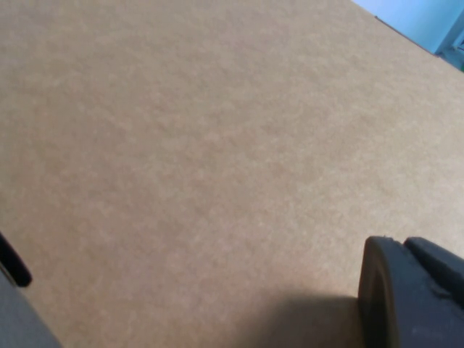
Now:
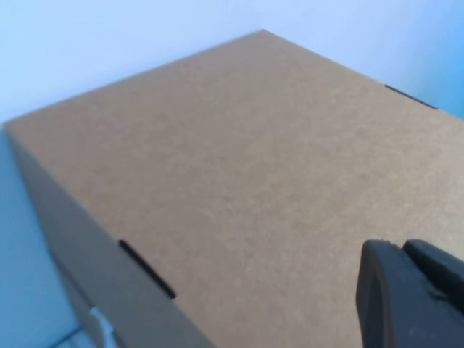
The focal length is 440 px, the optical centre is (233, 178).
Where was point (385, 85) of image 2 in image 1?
[375, 17]
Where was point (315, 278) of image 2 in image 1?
[311, 264]
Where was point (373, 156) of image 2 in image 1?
[375, 95]
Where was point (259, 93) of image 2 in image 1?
out of view
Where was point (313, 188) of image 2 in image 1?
[299, 120]
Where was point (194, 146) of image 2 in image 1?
[109, 20]
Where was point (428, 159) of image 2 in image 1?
[440, 112]
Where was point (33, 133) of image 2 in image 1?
out of view
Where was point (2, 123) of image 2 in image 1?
out of view
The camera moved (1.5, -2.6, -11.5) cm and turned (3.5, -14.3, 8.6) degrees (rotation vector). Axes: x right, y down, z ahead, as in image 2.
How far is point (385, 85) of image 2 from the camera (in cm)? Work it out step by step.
Same point in image 1: (375, 17)
Lens distortion: small
With the camera's turn undone = (375, 17) rotated by (-3.5, 14.3, -8.6) degrees = (477, 1)
Disparity in x = 477 - 385 = 92 px
Pixels from centre = 477 - 233 = 244 px
Depth = (focal length × move right - pixels from centre × move ahead) / disparity = (440 × 1.5 - 244 × (-11.5)) / 92 = (660 - (-2806)) / 92 = 3466 / 92 = 37.7 cm
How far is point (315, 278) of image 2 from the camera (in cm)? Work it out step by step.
Same point in image 1: (311, 264)
Lens distortion: small
With the camera's turn undone = (311, 264) rotated by (-3.5, 14.3, -8.6) degrees = (450, 278)
Disparity in x = 450 - 315 = 135 px
Pixels from centre = 450 - 233 = 217 px
Depth = (focal length × move right - pixels from centre × move ahead) / disparity = (440 × 1.5 - 217 × (-11.5)) / 135 = (660 - (-2495.5)) / 135 = 3155.5 / 135 = 23.4 cm
